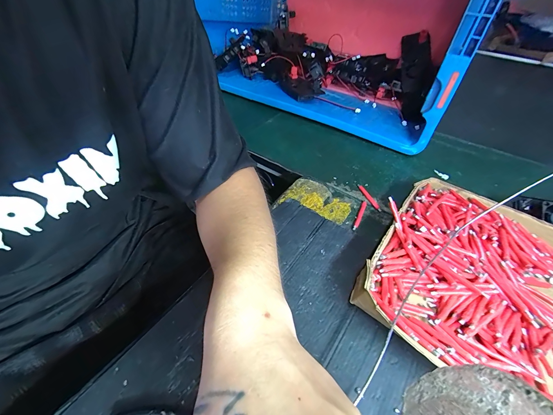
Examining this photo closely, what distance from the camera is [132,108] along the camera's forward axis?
21.0cm

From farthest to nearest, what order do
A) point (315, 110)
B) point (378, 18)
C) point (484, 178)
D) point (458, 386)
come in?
point (378, 18) > point (315, 110) > point (484, 178) > point (458, 386)

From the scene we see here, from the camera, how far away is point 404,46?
60.1 cm

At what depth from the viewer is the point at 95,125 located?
201 mm

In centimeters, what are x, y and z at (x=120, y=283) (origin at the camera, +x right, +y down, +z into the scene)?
(-19.8, 9.7, 33.1)

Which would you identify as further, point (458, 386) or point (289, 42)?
point (289, 42)

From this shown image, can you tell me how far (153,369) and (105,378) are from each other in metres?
0.038

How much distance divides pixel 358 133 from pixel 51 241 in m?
0.470

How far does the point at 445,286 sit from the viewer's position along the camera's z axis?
0.253 m

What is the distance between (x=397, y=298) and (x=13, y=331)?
403mm

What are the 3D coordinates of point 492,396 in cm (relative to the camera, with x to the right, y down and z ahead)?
(8.8, 7.7, 10.6)

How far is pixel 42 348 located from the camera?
0.275 meters

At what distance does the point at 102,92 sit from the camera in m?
0.187

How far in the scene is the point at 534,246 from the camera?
0.304 metres

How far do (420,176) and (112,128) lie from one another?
41.7 cm

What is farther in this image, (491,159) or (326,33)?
(326,33)

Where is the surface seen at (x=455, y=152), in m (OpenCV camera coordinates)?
(0.328, -0.101, 0.477)

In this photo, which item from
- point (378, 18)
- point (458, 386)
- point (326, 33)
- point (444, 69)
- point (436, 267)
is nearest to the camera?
point (458, 386)

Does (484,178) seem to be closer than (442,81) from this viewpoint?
No

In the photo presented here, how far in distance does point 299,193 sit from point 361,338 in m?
0.205

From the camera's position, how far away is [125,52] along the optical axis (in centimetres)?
18.0

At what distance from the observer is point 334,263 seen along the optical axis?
0.980ft

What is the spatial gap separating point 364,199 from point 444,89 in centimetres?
19.6
